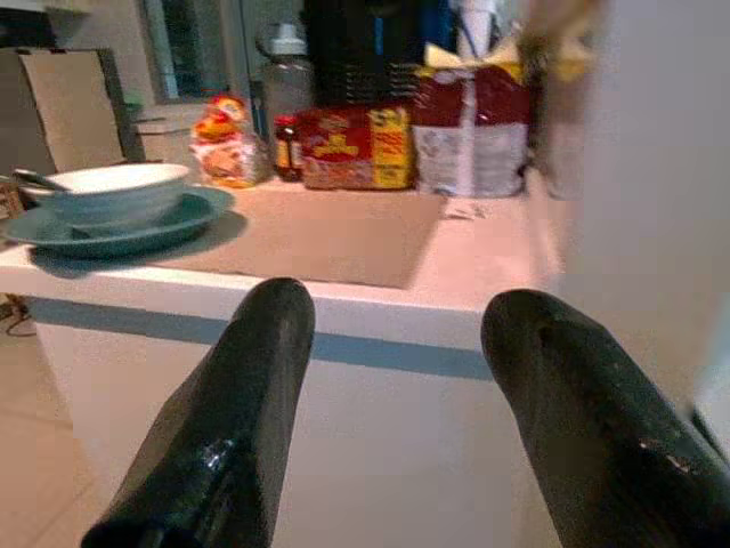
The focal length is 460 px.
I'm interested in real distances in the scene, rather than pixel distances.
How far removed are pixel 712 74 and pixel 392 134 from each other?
1.500 feet

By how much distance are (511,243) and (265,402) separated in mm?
438

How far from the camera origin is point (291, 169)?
0.794m

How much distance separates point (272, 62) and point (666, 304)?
72.8 cm

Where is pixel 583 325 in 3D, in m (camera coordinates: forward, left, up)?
(0.078, -0.037, -0.009)

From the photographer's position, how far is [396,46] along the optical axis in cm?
82.6

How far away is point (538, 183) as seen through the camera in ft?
1.775

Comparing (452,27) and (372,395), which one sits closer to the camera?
(372,395)

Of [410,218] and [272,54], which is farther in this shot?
[272,54]

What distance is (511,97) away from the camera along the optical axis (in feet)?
1.953

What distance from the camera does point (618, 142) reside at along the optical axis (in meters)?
0.268

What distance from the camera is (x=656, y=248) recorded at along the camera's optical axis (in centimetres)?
28.6

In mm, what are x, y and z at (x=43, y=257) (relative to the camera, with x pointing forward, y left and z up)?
(479, 330, 14)

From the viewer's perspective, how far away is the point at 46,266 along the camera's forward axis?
45.5cm

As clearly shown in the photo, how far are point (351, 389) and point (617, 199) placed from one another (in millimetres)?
261

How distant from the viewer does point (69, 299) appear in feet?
1.482

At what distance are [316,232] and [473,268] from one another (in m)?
0.192

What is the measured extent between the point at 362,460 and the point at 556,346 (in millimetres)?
413

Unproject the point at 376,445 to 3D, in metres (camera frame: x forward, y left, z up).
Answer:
(0.436, -0.012, -0.164)

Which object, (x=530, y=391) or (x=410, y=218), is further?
(x=410, y=218)

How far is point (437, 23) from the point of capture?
31.35 inches

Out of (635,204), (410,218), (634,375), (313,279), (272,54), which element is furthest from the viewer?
(272,54)

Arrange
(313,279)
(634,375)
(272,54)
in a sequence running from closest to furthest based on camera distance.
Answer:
1. (634,375)
2. (313,279)
3. (272,54)
